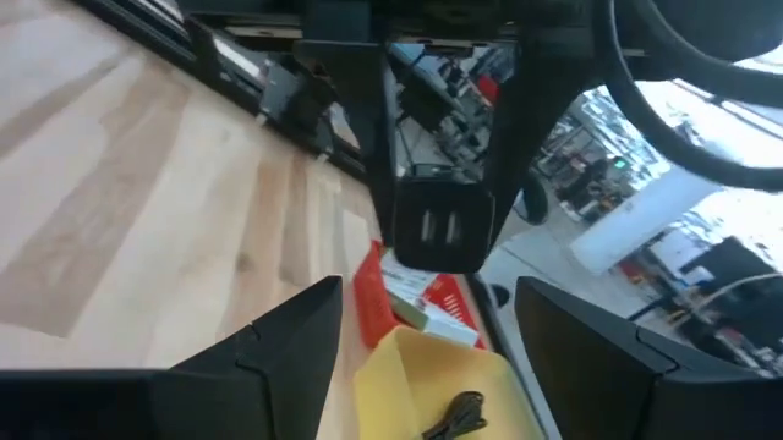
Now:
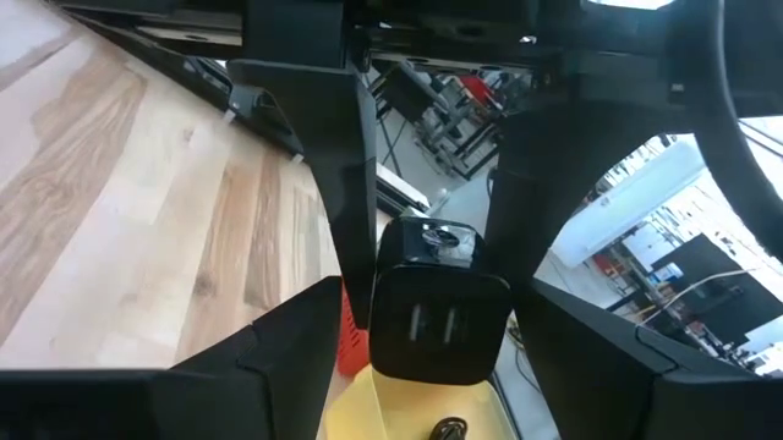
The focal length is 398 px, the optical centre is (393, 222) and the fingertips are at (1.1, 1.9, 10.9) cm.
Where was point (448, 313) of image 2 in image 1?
[449, 217]
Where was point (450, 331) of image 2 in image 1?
[451, 233]
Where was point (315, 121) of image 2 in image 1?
[354, 85]
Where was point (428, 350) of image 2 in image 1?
[436, 249]
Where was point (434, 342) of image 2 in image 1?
[440, 242]
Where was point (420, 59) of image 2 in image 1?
[425, 40]
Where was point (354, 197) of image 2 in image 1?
[381, 142]
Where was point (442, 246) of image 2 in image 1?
[443, 171]
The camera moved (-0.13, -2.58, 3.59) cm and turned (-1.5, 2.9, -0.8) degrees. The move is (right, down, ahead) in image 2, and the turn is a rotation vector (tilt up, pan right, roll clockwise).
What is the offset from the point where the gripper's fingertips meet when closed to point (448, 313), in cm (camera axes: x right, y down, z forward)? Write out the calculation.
In image 1: (449, 217)
Lens distortion: small
With the camera's turn undone = (449, 217) rotated by (1.5, -2.9, 0.8) degrees = (429, 207)
Disparity in y = 207 − 313 = -106 px
Pixels from centre = 207 − 222 = -15 px
Depth = (focal length × move down − pixels from centre × move ahead) ÷ disparity = (398 × (-2.58) − (-15) × 3.59) ÷ (-106) = (-1026.84 − (-53.85)) ÷ (-106) = -972.99 ÷ (-106) = 9.2 cm
Right of the camera = (x − centre x) × depth ÷ focal length = (448 − 393) × 9.2 ÷ 398 = 1.3 cm
Down from the camera = (y − centre y) × depth ÷ focal length = (313 − 222) × 9.2 ÷ 398 = 2.1 cm
Offset = (right, down, depth) − fingertips = (1.3, 2.1, 9.2) − (1.1, 1.9, 10.9) = (0.2, 0.2, -1.7) cm
Between the fingers? yes
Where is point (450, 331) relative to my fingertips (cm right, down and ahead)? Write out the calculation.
In image 1: (451, 233)
Lens distortion: small
With the camera's turn undone = (451, 233) rotated by (1.5, -2.9, 0.8) degrees = (430, 223)
Disparity in y = 223 − 331 = -108 px
Pixels from centre = 223 − 222 = 1 px
Depth = (focal length × move down − pixels from centre × move ahead) ÷ disparity = (398 × (-2.58) − 1 × 3.59) ÷ (-108) = (-1026.84 − 3.59) ÷ (-108) = -1030.43 ÷ (-108) = 9.5 cm
Right of the camera = (x − centre x) × depth ÷ focal length = (450 − 393) × 9.5 ÷ 398 = 1.4 cm
Down from the camera = (y − centre y) × depth ÷ focal length = (331 − 222) × 9.5 ÷ 398 = 2.6 cm
Offset = (right, down, depth) − fingertips = (1.4, 2.6, 9.5) − (1.1, 1.9, 10.9) = (0.3, 0.7, -1.4) cm
Between the fingers? yes
